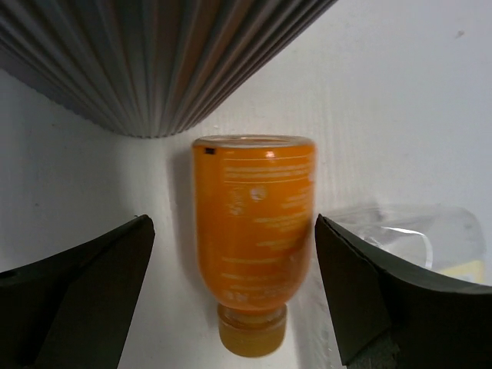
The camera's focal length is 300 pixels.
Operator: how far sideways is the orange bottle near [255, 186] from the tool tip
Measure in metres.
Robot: From here, 0.010 metres right.
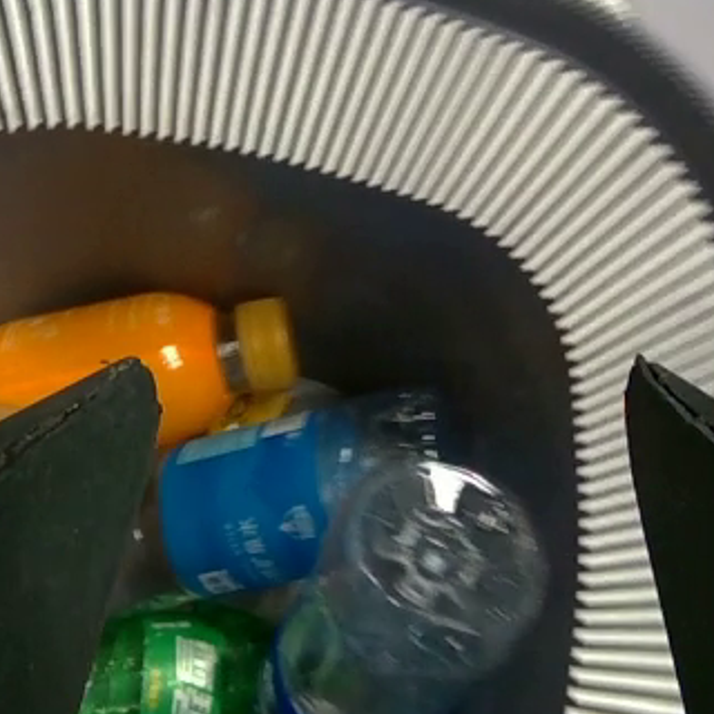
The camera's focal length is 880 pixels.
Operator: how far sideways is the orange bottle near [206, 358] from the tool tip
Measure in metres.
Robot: From here, 0.083 metres left.
